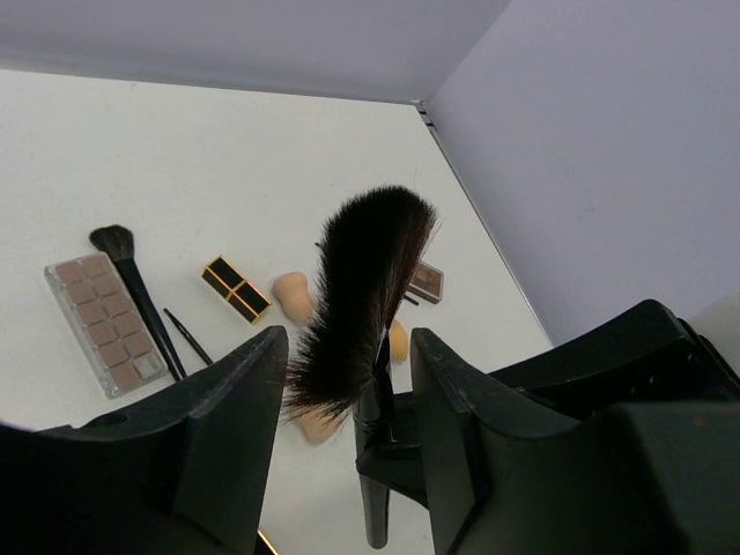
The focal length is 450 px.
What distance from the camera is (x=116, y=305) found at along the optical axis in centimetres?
39.9

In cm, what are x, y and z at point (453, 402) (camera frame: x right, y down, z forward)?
(1.6, 2.2, 8.4)

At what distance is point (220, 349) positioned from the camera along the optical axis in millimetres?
441

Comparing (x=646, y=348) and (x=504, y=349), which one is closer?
(x=646, y=348)

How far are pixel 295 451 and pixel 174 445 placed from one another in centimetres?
39.7

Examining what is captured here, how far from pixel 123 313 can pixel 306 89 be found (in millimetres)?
478

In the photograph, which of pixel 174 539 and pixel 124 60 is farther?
pixel 124 60

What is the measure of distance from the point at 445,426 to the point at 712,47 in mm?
704

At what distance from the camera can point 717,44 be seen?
55.3cm

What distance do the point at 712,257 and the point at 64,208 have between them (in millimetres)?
767

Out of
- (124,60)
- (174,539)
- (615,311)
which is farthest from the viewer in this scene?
(615,311)

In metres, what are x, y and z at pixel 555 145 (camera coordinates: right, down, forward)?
(0.305, -0.224, 0.721)

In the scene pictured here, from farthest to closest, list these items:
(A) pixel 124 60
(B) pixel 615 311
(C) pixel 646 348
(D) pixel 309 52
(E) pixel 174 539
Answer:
1. (B) pixel 615 311
2. (D) pixel 309 52
3. (A) pixel 124 60
4. (C) pixel 646 348
5. (E) pixel 174 539

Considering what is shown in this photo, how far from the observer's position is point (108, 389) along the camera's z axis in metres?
0.37

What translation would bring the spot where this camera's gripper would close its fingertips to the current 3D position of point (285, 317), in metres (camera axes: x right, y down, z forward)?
(-0.082, 0.019, 0.345)

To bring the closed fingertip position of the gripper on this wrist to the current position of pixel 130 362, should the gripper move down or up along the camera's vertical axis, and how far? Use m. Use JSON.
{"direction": "down", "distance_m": 0.050}

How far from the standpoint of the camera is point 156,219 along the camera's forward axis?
46.9 centimetres

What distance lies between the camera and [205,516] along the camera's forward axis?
76 millimetres

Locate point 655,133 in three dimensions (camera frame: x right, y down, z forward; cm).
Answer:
(40.0, -20.8, 61.7)

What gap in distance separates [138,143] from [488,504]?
0.55 metres

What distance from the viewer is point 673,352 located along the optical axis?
0.506 ft

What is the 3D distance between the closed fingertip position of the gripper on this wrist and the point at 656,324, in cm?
11.0

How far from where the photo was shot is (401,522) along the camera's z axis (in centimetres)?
45.5

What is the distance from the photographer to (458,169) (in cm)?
86.6

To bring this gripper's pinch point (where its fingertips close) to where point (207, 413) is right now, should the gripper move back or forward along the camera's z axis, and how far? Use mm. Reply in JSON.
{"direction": "back", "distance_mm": 72}

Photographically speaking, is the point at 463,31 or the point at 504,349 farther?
the point at 463,31

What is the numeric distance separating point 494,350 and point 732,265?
322 mm
